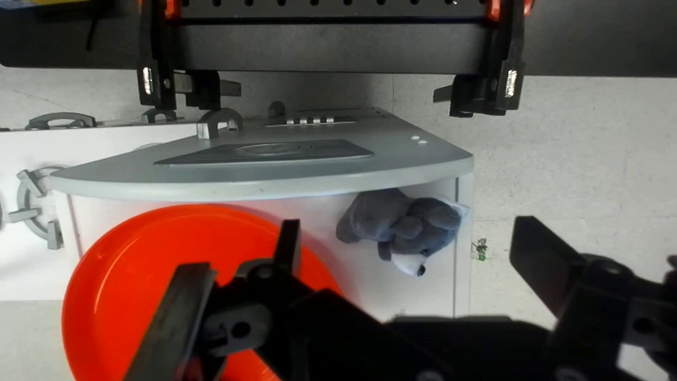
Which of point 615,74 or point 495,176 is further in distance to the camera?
point 495,176

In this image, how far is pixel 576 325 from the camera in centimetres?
8.5

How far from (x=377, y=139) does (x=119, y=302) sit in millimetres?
215

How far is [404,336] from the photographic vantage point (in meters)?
0.083

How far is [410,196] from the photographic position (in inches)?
8.61

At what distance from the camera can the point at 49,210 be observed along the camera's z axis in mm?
648

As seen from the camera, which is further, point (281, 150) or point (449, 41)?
point (449, 41)

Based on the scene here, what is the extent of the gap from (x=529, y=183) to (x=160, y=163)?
101.1 cm

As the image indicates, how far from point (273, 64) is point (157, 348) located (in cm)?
27.8

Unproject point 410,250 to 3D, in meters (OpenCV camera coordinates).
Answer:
(0.038, 0.032, 0.203)

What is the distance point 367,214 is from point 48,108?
1213 millimetres

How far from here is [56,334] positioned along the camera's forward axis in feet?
4.123

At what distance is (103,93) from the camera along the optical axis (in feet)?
3.446

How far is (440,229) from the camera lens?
0.649 feet

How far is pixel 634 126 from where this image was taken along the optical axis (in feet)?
3.233

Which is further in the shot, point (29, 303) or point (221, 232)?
point (29, 303)

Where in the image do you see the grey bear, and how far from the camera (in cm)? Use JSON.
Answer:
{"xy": [370, 216], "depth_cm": 19.1}

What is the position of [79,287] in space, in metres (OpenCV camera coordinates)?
(-0.161, 0.061, 0.242)

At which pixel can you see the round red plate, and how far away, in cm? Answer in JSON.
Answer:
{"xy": [142, 259], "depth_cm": 24.5}
